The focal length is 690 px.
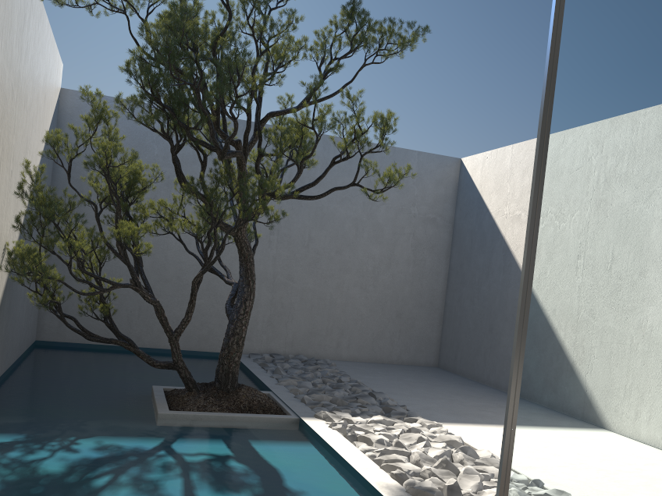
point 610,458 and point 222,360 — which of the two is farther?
point 222,360

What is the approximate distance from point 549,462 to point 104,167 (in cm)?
325

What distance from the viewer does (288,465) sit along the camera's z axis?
12.8 ft

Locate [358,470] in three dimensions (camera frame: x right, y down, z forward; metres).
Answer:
(0.15, 1.24, 3.76)

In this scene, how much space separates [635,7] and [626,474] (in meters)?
1.92

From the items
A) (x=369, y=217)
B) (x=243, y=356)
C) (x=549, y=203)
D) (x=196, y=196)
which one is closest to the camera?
(x=549, y=203)

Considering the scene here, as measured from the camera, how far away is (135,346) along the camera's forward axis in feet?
17.0

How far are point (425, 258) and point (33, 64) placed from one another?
508cm

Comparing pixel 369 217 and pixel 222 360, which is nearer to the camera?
pixel 222 360

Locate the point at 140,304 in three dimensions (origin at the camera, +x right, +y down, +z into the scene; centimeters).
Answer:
(-216, 65, 790)

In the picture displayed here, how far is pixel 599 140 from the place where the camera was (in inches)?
108

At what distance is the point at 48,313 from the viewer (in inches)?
301

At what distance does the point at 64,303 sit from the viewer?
25.2 ft

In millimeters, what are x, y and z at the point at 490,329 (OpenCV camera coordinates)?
(1826, 933, 7797)

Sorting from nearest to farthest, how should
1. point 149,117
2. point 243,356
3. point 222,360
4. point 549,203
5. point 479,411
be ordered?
point 549,203
point 149,117
point 222,360
point 479,411
point 243,356

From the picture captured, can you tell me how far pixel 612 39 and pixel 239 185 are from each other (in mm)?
3004

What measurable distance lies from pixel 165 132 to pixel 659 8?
329 cm

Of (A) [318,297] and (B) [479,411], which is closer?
(B) [479,411]

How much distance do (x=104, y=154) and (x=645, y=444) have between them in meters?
3.46

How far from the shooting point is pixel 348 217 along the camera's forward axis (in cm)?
861

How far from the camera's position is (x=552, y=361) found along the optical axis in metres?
2.69

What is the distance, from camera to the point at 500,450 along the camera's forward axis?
181 inches

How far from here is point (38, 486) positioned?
317 cm
